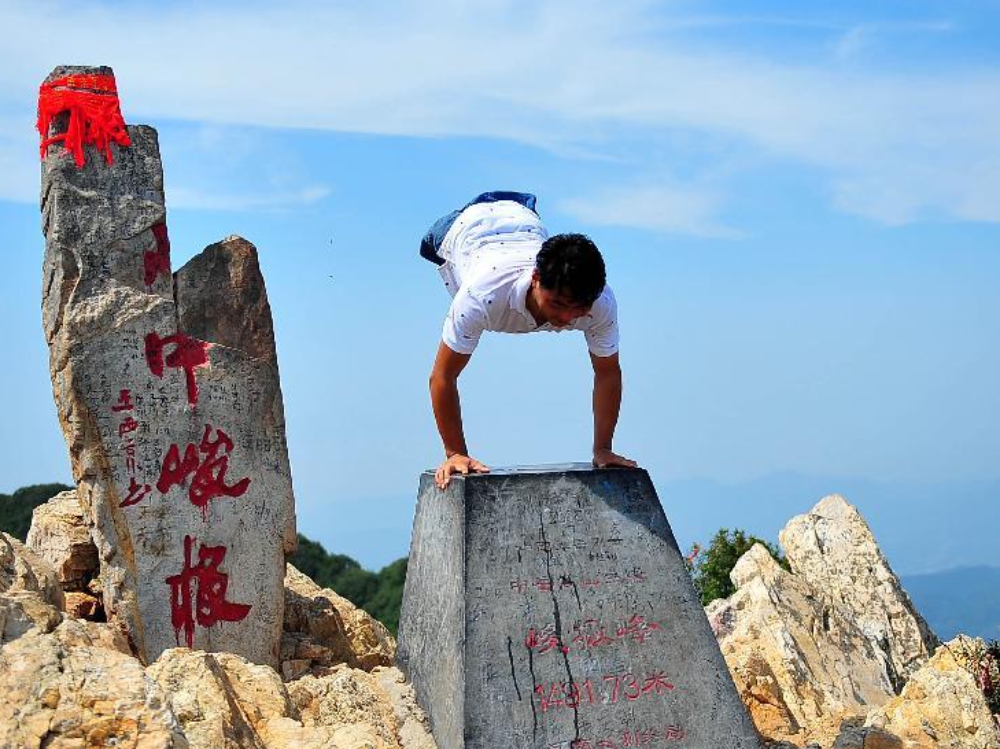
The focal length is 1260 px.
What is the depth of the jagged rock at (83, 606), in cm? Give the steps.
Endpoints: (64, 606), (102, 606)
Real span ~ 21.6 cm
Apparent span = 102 - 64 = 38 px
Distance = focal length * real span / apparent span = 1260 * 21.6 / 38 = 716.2 cm
